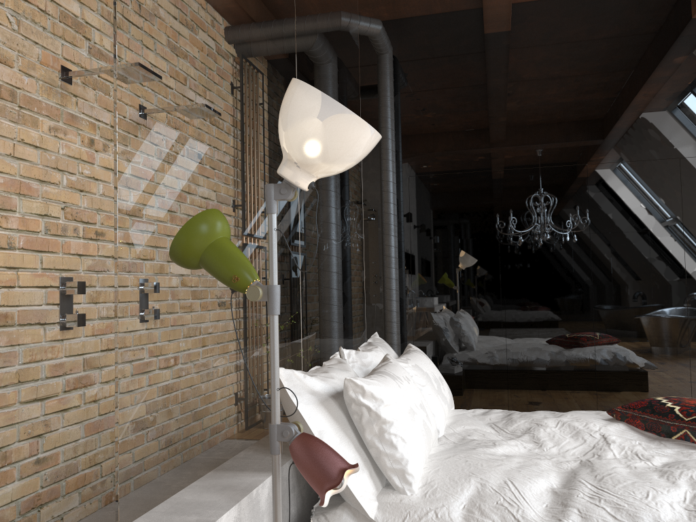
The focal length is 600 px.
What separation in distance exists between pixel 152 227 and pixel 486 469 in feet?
4.45

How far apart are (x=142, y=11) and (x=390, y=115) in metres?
3.43

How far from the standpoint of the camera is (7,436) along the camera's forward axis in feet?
8.02

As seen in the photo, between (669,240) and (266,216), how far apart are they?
3483 millimetres

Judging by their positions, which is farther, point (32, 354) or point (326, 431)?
point (32, 354)

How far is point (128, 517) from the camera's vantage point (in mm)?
1484

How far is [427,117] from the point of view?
505 centimetres

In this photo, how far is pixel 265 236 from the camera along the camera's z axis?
2426mm

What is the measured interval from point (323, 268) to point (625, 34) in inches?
129

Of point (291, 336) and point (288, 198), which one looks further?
point (291, 336)

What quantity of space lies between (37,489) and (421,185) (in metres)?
3.52

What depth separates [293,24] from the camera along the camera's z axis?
9.43 ft

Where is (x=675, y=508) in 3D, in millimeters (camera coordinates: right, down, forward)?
(980, 739, 1804)

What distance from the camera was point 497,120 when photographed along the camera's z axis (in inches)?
193

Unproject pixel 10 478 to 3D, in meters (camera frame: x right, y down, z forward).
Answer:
(-1.38, 0.89, 2.46)

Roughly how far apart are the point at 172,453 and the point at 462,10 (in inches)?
176

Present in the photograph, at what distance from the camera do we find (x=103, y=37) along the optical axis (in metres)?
3.15

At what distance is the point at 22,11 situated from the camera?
8.54 ft

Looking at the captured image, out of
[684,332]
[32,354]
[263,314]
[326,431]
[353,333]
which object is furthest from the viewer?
[684,332]

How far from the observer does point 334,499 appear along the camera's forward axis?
6.72 ft

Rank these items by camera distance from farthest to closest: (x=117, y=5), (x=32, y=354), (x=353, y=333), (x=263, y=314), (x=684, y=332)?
(x=684, y=332), (x=353, y=333), (x=32, y=354), (x=263, y=314), (x=117, y=5)

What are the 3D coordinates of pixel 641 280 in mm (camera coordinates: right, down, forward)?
(2244, 148, 4601)
